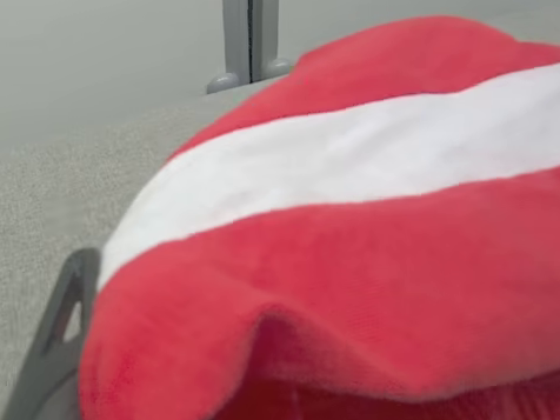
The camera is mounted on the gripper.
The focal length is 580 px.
the spot at pixel (504,85) or the spot at pixel (384,177) in front:
spot at pixel (384,177)
the spot at pixel (137,102) or the spot at pixel (538,93) in front:
spot at pixel (538,93)
the spot at pixel (11,42) or the spot at pixel (325,17) in front:
spot at pixel (11,42)
the spot at pixel (108,104) depth value (centimeters):
61.7
est. distance the spot at pixel (137,102) to the spot at pixel (11,42) (centimeters):
15.2
